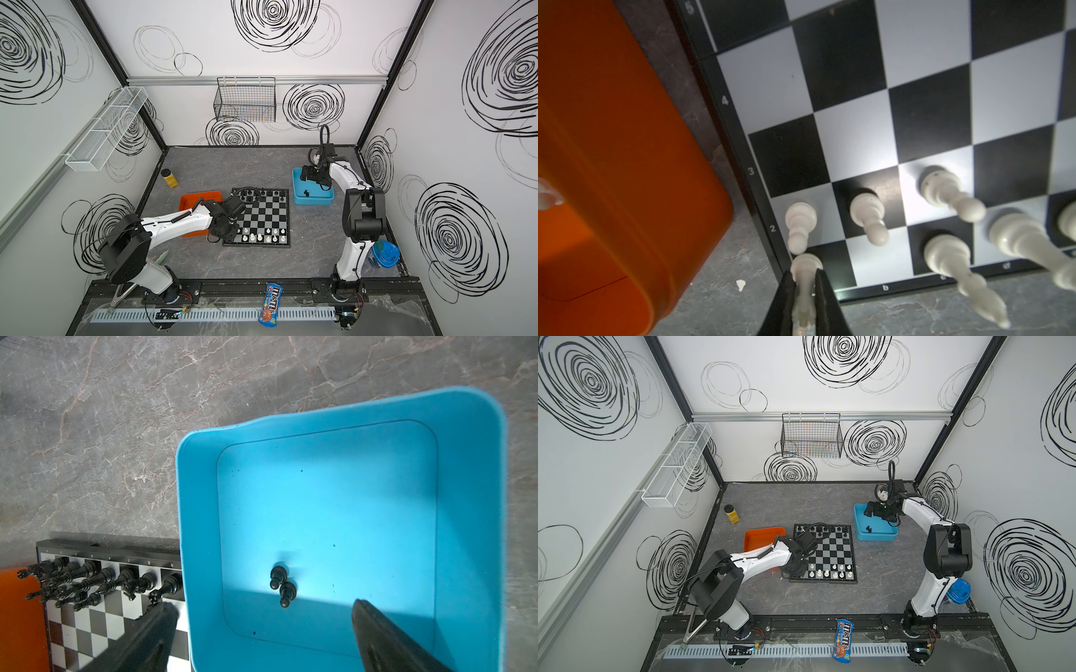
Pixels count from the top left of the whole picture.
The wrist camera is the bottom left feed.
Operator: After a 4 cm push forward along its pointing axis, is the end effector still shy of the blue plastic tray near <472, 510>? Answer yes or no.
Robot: no
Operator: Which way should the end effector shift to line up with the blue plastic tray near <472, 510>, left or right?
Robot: right
